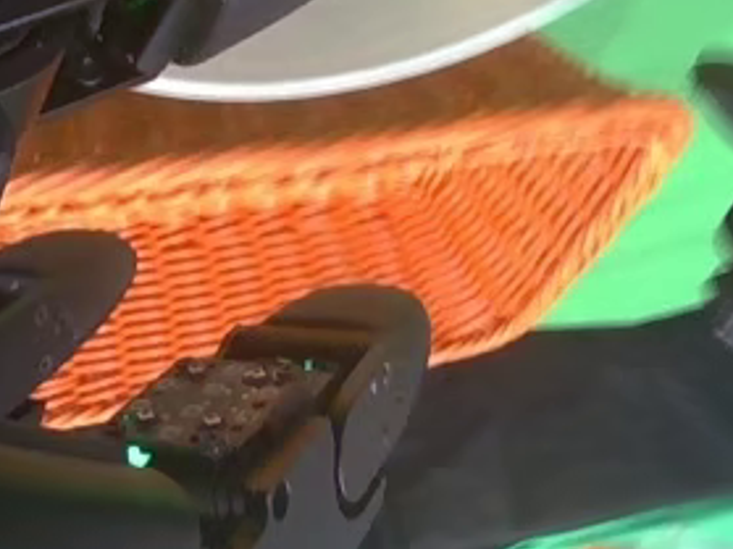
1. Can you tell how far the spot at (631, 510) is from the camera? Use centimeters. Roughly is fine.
around 98 cm
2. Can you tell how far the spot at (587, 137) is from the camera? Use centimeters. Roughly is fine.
around 33 cm
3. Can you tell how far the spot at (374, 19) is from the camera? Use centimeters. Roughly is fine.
around 25 cm
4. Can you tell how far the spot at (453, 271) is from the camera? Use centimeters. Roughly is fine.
around 48 cm
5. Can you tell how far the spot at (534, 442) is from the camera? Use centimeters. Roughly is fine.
around 99 cm
